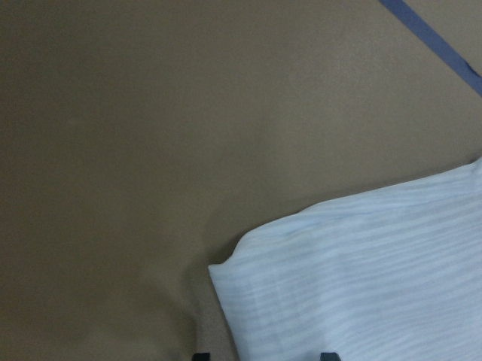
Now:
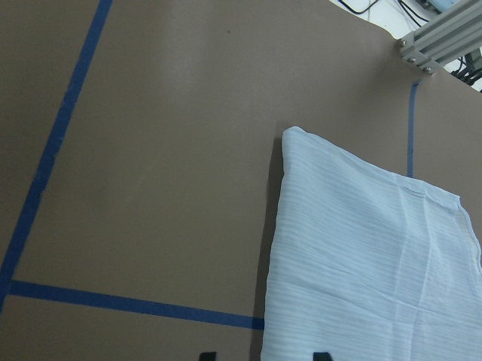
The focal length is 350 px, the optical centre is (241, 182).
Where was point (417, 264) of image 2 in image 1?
out of view
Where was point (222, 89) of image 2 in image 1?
out of view
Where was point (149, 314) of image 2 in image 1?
out of view
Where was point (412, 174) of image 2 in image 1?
out of view
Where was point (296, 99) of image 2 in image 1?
out of view
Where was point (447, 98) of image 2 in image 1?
out of view
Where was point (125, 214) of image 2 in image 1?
out of view
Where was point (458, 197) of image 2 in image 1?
out of view
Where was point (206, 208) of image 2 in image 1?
out of view
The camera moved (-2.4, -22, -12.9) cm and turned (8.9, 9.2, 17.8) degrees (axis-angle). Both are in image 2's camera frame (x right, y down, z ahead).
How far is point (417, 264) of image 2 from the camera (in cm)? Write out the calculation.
In image 1: out of view, so can't triangulate
Depth ≈ 42.2 cm
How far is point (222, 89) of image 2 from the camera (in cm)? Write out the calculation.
In image 1: out of view, so can't triangulate
Depth ≈ 35.7 cm
